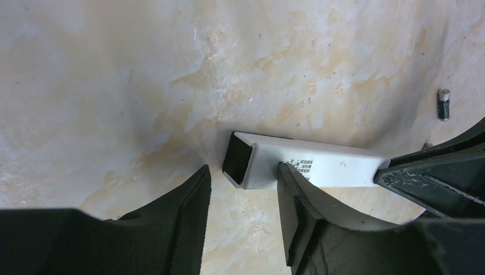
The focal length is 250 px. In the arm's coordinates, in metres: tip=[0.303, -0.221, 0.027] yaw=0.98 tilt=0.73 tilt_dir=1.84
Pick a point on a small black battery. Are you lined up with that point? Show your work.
Small black battery: pixel (443, 94)
Spot straight below the gripper: (246, 169)
Error right in the picture ≈ 0.261 m
Error up in the picture ≈ 0.022 m
Picture right, in the arm's axes = (cos(yaw), sin(yaw)) = (cos(0.98), sin(0.98)) = (0.557, 0.830)
Picture up, in the arm's axes = (-sin(yaw), cos(yaw)) = (-0.830, 0.557)
Move = error right × picture right + error up × picture up = 0.261 × (0.557, 0.830) + 0.022 × (-0.830, 0.557) = (0.127, 0.229) m
New position = tip + move = (0.303, -0.221) + (0.127, 0.229) = (0.430, 0.008) m
Length of the move = √(0.127² + 0.229²) = 0.262 m
Lined up (within 0.02 m)? 0.262 ≥ 0.02, so no
